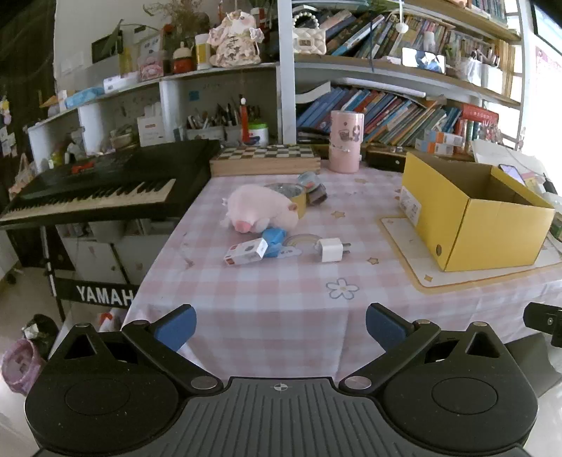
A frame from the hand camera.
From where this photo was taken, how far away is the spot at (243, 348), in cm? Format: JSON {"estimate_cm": 33.7}
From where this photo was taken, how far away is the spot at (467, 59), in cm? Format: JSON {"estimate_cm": 55.4}
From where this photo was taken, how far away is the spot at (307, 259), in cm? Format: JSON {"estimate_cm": 37.3}
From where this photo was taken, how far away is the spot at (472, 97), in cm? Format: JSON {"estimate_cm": 85.4}
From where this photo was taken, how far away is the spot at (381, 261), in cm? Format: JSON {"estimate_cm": 36.5}
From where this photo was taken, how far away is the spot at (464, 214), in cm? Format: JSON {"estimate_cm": 28.1}
